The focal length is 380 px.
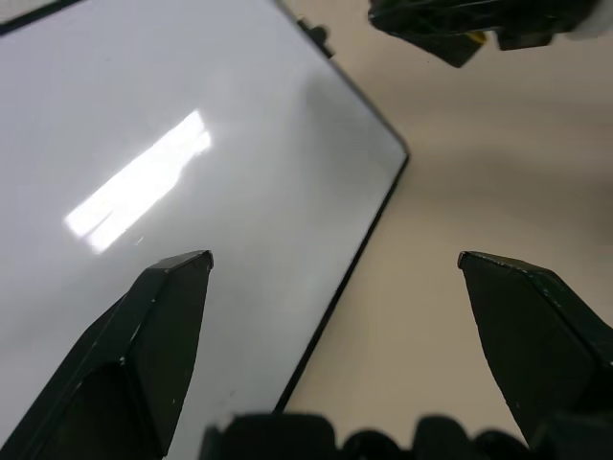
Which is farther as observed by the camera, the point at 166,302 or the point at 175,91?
the point at 175,91

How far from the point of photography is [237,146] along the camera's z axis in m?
0.201

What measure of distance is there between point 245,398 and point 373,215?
0.135 metres

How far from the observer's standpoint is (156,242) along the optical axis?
164mm

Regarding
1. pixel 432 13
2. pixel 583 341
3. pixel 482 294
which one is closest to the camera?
pixel 583 341

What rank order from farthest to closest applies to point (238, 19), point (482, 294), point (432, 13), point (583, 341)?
point (238, 19) > point (432, 13) > point (482, 294) > point (583, 341)

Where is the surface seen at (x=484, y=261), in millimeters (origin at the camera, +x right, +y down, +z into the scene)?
(44, 7, 92)

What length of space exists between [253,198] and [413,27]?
0.381 ft

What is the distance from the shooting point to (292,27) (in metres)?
0.253

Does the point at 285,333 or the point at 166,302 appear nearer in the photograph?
the point at 166,302

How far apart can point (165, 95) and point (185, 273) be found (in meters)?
0.136

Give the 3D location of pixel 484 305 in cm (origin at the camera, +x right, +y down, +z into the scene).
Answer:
(4.4, 1.8, 9.2)

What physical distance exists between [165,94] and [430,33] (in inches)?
5.27

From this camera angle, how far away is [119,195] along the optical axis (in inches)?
6.36

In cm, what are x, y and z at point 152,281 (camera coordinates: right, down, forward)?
(-3.0, 0.9, 7.3)

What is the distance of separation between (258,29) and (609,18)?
184 mm

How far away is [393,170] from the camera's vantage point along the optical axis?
267 mm

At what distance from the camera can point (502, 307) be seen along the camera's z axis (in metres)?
0.083

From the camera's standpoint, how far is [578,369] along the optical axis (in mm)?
62

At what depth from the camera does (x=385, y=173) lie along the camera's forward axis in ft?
0.858

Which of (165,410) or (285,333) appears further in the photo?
(285,333)

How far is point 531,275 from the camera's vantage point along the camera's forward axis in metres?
0.075

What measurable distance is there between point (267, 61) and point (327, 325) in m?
0.161
